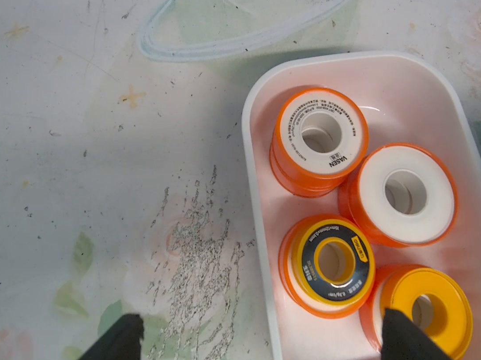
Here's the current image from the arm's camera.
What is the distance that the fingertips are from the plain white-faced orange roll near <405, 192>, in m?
I'd put it at 0.190m.

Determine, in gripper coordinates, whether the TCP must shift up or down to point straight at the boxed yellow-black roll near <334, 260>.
Go down.

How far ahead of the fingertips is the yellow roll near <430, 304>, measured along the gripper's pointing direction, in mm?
84mm along the approach axis.

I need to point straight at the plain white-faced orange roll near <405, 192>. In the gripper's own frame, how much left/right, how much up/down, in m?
Go 0.119m right and 0.054m down.

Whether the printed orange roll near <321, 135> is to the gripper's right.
yes

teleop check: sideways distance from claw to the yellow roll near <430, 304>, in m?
For the yellow roll near <430, 304>: 0.126m right.

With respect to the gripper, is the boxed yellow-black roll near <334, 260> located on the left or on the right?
Right for the boxed yellow-black roll near <334, 260>.

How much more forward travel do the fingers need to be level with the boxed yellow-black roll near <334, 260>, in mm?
Still 98mm.

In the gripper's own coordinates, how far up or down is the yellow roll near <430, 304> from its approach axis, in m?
Move the gripper 0.110m down.

